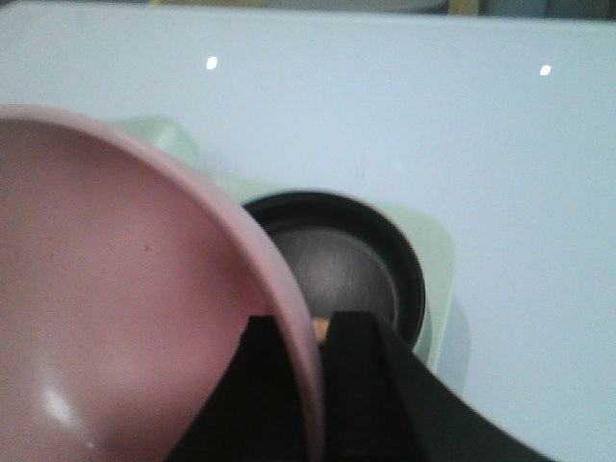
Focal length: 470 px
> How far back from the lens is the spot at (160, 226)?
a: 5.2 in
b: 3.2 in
a
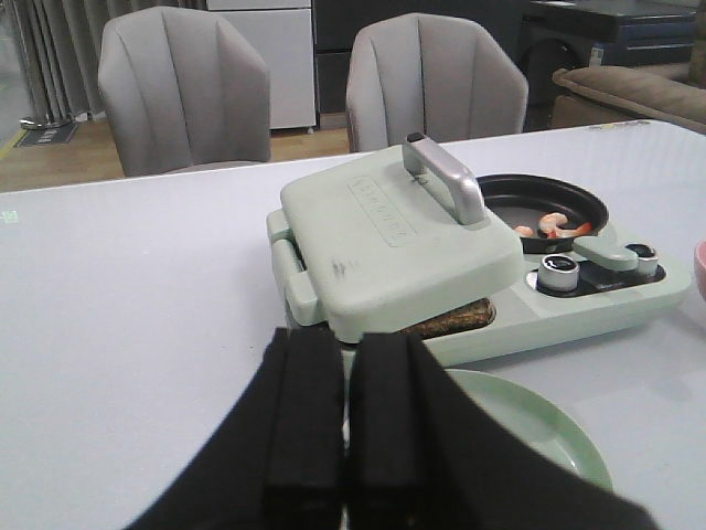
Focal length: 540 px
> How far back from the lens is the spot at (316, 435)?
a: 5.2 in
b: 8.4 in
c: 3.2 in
c
